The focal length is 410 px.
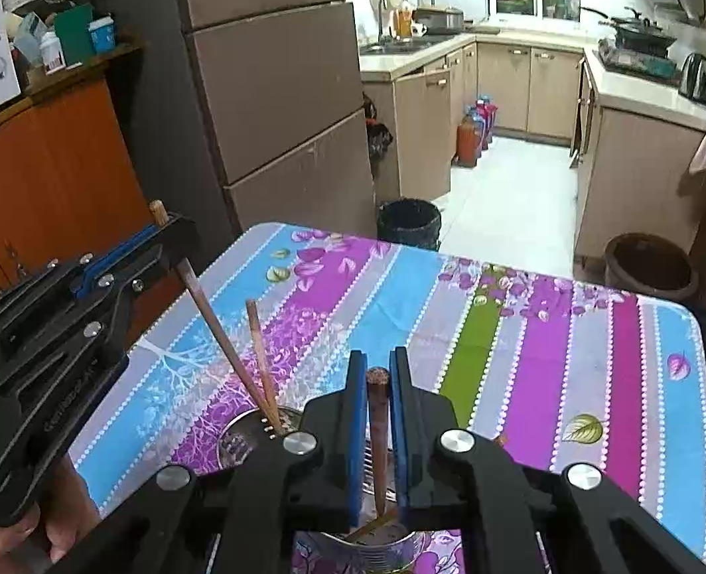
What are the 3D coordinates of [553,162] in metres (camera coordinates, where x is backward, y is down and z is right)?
(-2.398, -0.828, 1.337)

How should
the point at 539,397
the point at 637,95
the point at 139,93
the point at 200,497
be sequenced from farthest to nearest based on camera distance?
the point at 637,95, the point at 139,93, the point at 539,397, the point at 200,497

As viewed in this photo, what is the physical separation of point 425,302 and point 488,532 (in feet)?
1.65

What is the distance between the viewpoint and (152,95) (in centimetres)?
81.2

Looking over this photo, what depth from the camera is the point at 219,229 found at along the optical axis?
0.97 m

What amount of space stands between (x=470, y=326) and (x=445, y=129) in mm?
1578

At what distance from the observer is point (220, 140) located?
2.583 feet

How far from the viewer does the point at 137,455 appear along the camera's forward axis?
414 millimetres

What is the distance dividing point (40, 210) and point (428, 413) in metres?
0.93

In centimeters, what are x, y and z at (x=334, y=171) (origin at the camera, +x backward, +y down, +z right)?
(-114.7, -33.3, -5.7)

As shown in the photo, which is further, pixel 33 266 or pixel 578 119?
pixel 578 119

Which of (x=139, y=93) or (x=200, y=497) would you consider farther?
(x=139, y=93)

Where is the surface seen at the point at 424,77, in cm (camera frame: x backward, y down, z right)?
(-158.2, -90.4, 30.3)

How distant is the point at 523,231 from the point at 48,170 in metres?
1.90

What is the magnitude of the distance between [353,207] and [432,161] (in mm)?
784

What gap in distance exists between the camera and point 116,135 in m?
0.80

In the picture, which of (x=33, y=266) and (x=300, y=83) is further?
(x=300, y=83)

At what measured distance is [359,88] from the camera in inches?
44.48

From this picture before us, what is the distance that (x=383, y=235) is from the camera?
5.280 ft

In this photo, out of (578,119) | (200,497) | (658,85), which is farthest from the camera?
(578,119)

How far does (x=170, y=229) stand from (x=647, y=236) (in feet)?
5.40

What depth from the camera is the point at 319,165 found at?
108.7 centimetres

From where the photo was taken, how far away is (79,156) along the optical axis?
731mm
